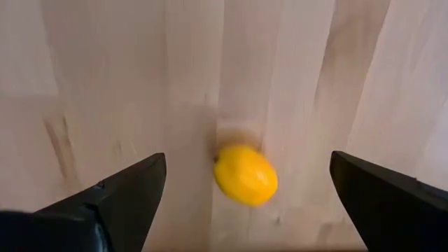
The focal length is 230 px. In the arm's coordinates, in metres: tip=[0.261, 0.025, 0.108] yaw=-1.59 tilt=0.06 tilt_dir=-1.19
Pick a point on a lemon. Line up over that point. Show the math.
Lemon: at (244, 174)
Spot straight below the gripper: (228, 105)
Gap right in the image ≈ 0.012 m
Gap up in the image ≈ -0.054 m
Image right, in the arm's axes = (cos(yaw), sin(yaw)) = (cos(-1.59), sin(-1.59)) = (-0.019, -1.000)
Image up, in the arm's axes = (-sin(yaw), cos(yaw)) = (1.000, -0.019)
Move = gap right × image right + gap up × image up = 0.012 × (-0.019, -1.000) + (-0.054) × (1.000, -0.019) = (-0.054, -0.011) m
Target = tip + move = (0.261, 0.025) + (-0.054, -0.011) = (0.207, 0.014) m
Distance to move = √((-0.054)² + (-0.011)²) = 0.055 m
Lined up before moving (within 0.02 m)? 0.055 ≥ 0.02, so no
